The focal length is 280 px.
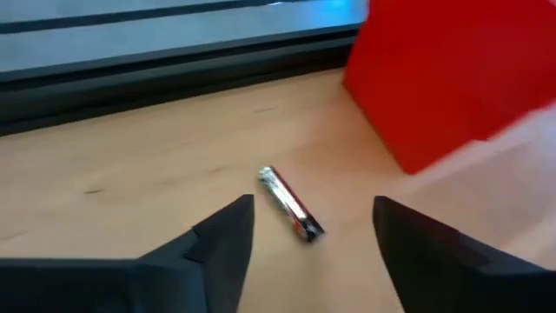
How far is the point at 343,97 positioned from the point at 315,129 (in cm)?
3.5

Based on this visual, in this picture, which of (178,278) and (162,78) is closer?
(178,278)

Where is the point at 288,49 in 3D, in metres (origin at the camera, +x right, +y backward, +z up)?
(0.005, -0.177, 0.069)

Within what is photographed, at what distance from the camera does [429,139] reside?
5.67 inches

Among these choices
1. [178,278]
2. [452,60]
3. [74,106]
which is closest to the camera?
[178,278]

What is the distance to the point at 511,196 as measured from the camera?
0.580 ft

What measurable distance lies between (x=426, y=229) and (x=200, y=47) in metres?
0.147

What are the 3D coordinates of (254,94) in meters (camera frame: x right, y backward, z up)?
(-0.016, -0.173, 0.040)

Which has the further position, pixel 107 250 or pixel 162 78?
pixel 162 78

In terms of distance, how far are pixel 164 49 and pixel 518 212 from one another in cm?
23.1

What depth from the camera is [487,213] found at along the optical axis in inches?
6.53

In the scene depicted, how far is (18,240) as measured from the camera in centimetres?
11.2

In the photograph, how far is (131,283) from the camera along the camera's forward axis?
3.8 cm

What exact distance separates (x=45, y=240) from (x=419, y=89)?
0.589ft

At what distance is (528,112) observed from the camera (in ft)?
0.336

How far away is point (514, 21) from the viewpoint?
0.305 ft

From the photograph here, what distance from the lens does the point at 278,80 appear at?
0.597 ft

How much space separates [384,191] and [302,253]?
2.38 inches

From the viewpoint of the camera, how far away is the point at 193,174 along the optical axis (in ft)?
0.459

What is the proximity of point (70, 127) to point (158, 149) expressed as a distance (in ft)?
0.144

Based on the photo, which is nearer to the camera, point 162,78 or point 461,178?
point 162,78

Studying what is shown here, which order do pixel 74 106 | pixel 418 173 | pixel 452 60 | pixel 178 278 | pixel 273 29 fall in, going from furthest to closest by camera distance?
pixel 273 29 → pixel 418 173 → pixel 74 106 → pixel 452 60 → pixel 178 278

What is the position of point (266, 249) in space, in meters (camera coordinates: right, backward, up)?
(-0.007, -0.130, -0.042)
